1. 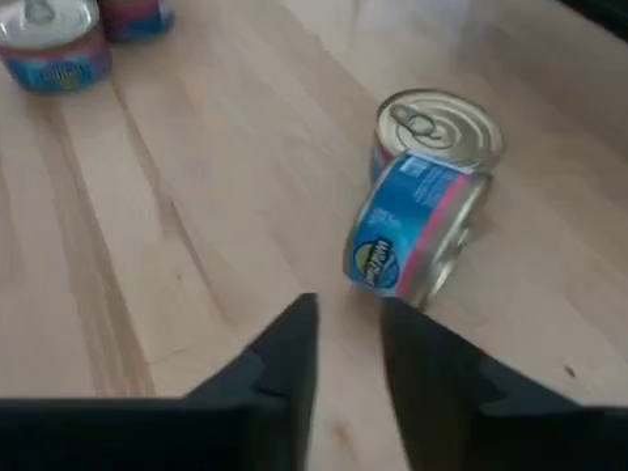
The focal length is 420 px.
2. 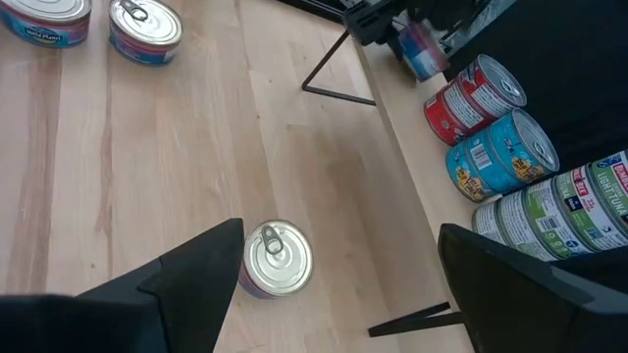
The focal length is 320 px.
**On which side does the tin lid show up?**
left

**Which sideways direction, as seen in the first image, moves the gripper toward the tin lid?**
right

